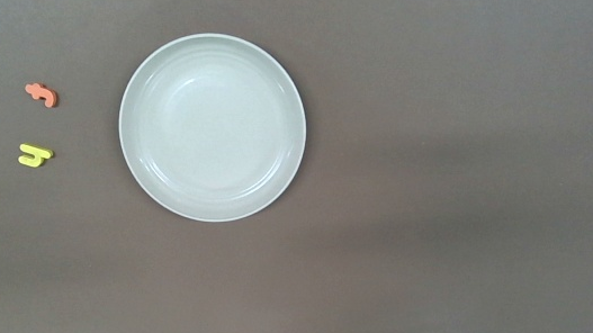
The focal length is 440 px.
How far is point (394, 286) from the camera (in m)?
0.57
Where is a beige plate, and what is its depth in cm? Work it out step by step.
Pixel: (214, 128)
Opposite edges: (118, 128), (306, 128)
Apparent span = 306 - 118 = 188 px
True span ≈ 20.0 cm
Distance = focal length · true span / apparent span = 440 · 20.0 / 188 = 46.8 cm
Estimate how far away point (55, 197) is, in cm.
51.3
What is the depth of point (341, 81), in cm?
46.8
